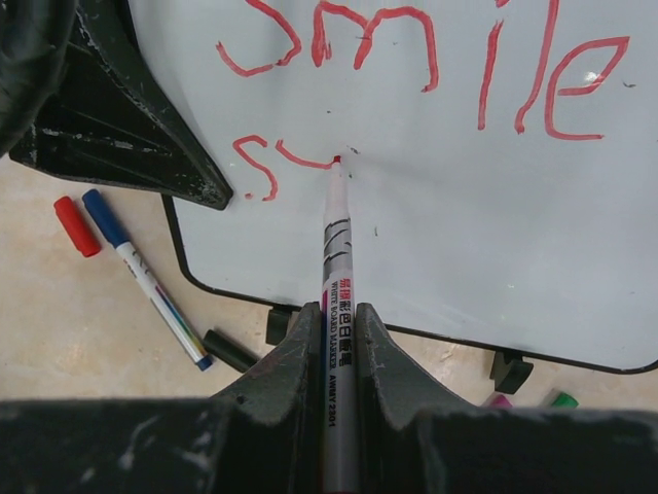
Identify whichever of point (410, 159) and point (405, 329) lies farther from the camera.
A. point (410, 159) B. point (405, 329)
B.
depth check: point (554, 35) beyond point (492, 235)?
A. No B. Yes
A.
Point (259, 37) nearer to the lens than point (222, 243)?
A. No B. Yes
B.
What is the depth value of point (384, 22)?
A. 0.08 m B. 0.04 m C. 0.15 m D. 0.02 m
C.
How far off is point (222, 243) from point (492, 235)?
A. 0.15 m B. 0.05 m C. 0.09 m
A.
